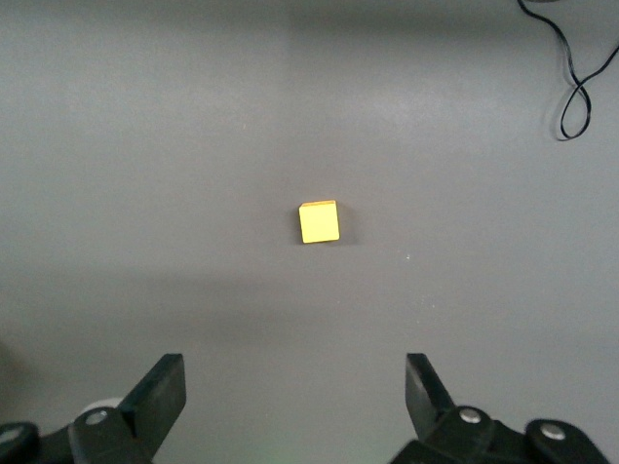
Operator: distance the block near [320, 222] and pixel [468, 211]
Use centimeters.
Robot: 22.3 cm.
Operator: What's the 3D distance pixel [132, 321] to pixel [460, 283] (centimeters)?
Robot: 52.6 cm.
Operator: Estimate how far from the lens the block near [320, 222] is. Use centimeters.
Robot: 51.9 cm.
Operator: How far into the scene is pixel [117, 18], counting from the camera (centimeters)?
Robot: 53.5 cm.
